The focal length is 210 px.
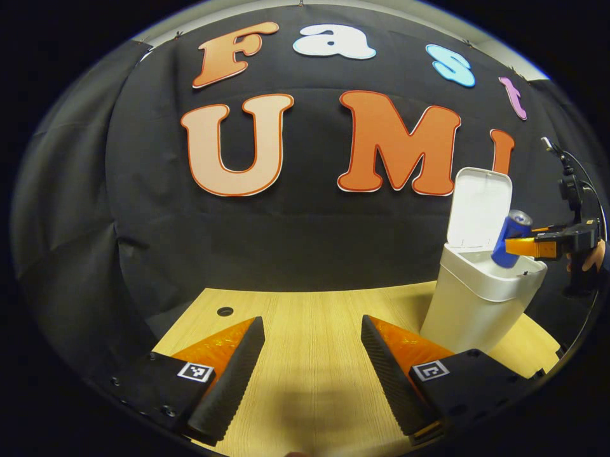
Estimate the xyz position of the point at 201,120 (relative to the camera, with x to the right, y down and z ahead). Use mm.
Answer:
(-290, -340, 433)

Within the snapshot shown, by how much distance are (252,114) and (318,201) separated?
12.33 inches

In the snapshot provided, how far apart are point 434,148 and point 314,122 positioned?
1.107 feet

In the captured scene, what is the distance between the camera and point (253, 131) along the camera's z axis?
0.449m

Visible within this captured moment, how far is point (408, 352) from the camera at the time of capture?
7.9 cm

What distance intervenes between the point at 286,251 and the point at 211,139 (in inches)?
16.15

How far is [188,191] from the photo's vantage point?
1.667ft

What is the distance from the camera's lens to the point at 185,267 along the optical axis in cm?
57.8

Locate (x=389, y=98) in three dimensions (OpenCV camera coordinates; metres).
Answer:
(0.220, -0.399, 0.402)

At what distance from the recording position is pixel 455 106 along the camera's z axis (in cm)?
39.1

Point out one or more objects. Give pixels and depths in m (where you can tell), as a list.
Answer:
- garbage bin (480, 298)
- counter (312, 331): 0.463 m

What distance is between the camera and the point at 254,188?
498 millimetres

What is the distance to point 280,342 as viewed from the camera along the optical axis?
42.2cm

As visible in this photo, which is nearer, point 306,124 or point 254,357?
point 254,357

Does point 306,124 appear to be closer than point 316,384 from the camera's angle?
No

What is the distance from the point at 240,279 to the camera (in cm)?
60.6

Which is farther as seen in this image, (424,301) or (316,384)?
(424,301)

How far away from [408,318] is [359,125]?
60.2 cm
